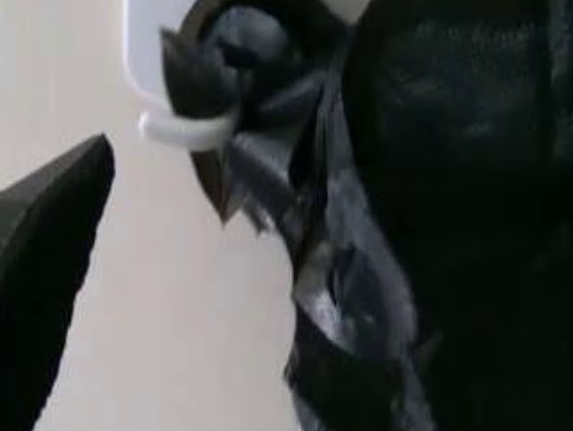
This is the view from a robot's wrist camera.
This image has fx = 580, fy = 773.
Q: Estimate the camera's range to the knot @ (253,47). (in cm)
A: Approx. 14.6 cm
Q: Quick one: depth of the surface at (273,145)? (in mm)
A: Approx. 148 mm
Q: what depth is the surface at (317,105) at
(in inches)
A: Approx. 5.8 in
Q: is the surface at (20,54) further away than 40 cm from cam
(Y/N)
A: N
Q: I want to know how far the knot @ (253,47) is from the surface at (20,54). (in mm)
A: Approx. 121 mm
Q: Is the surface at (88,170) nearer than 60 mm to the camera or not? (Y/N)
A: N
